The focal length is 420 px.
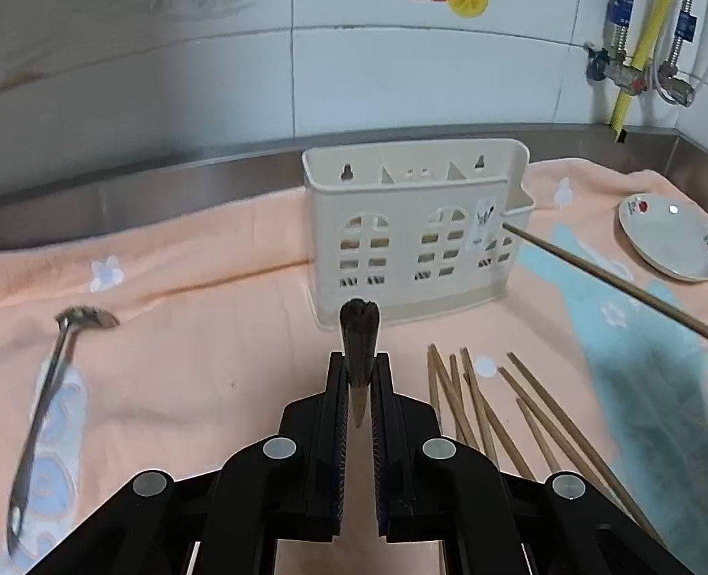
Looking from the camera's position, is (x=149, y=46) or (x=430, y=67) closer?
(x=149, y=46)

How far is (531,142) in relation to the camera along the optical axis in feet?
1.477

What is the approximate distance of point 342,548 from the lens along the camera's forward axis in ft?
0.764

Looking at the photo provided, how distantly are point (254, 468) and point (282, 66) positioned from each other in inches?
14.02

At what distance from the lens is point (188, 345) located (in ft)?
1.121

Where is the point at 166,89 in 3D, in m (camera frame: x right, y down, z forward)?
(-0.168, -0.173, 0.316)

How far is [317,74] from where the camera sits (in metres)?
0.352

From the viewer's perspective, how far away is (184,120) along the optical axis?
34.2 cm

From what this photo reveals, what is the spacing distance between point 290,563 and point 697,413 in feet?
1.222

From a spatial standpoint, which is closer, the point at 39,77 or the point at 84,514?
the point at 84,514

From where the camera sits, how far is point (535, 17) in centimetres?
36.0

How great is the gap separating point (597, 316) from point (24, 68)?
60.5 centimetres

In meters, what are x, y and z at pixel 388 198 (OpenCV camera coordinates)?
(0.023, -0.060, 0.281)

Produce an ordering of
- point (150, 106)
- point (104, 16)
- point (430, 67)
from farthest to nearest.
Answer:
1. point (430, 67)
2. point (150, 106)
3. point (104, 16)

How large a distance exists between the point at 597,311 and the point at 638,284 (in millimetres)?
95

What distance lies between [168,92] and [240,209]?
0.430 feet

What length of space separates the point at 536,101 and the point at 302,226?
32.0 cm

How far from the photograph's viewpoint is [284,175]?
38.4 centimetres

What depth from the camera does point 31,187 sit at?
322 mm

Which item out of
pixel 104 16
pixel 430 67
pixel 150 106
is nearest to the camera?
pixel 104 16

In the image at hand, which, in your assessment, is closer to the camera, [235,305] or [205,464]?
[205,464]

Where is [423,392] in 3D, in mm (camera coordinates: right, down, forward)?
(54, 84, 324)

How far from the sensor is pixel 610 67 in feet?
1.291
